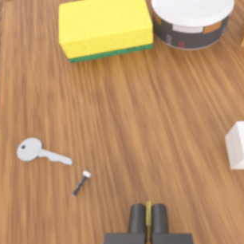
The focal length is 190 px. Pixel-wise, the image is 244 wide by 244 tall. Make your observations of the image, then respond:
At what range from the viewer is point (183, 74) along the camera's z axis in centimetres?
19.9

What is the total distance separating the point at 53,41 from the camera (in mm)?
257

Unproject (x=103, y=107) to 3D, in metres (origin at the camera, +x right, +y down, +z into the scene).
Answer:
(-0.017, -0.013, 0.196)

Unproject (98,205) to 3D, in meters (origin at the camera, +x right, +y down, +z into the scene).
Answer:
(-0.018, 0.068, 0.151)

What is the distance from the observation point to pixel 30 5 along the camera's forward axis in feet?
0.985

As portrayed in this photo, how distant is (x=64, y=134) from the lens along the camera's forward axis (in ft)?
0.621

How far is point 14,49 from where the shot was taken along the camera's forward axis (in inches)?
10.24

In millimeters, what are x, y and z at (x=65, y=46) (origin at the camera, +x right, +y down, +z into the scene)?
(-55, -75, 213)

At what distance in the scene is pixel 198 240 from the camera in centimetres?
12.4

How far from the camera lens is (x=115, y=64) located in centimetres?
22.2

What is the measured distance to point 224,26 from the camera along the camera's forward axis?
0.649 feet

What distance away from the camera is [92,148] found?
177 mm
